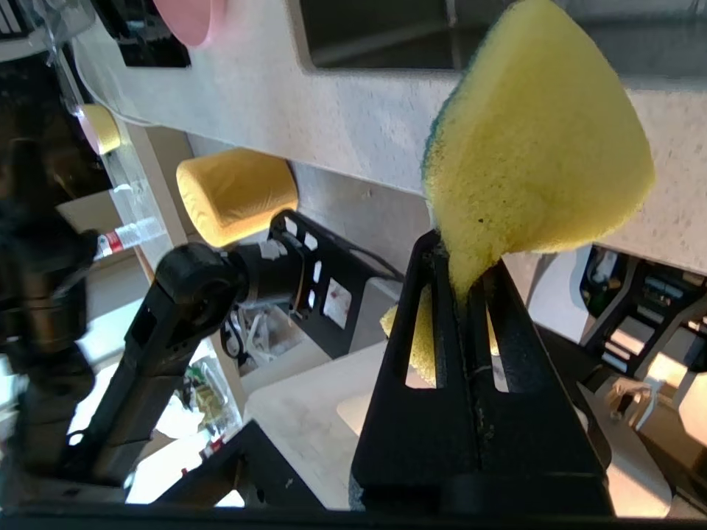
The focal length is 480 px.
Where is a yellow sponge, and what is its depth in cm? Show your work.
Position in the image: (235, 182)
Edges: (186, 210), (289, 169)
Apparent size = √((289 - 186)² + (210 - 169)²) = 111 px
Actual size ≈ 51.8 cm
Distance = focal length · actual size / apparent size = 480 · 51.8 / 111 = 224.0 cm
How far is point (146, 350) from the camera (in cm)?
50.0
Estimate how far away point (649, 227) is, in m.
0.280
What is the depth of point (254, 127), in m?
0.606
